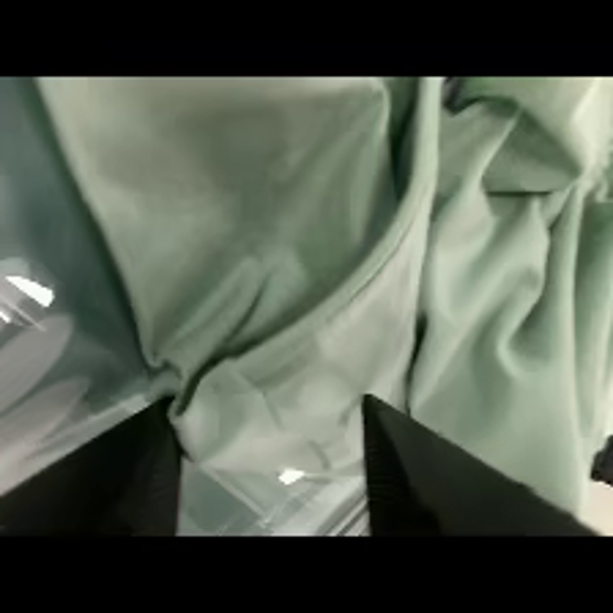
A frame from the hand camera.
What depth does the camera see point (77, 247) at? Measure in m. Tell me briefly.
The range from the camera to point (77, 247) is 0.134 m.
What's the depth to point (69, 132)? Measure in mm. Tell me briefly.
The distance between the lens and point (69, 132) is 123 mm.
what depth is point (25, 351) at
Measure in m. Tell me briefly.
The camera is separated from point (25, 351) by 0.134 m.
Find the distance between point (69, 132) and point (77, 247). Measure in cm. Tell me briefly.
The estimated distance from point (77, 247) to point (69, 132) is 2.3 cm.
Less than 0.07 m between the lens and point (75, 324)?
No
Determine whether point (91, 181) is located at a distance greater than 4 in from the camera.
Yes
